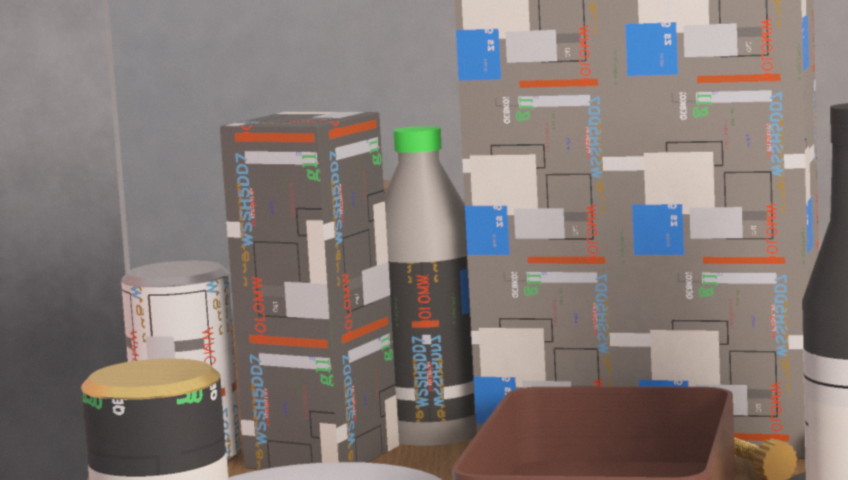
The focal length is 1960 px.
- Depth estimate for the box at pixel (310, 287), please. (Unit: cm)
= 116.2
- What's the z-distance of the bolt at pixel (768, 458) from the camera (cm)?
= 111.2
- In this image, which is closer: the bottle at pixel (429, 295) or the surface at (804, 335)?
= surface at (804, 335)
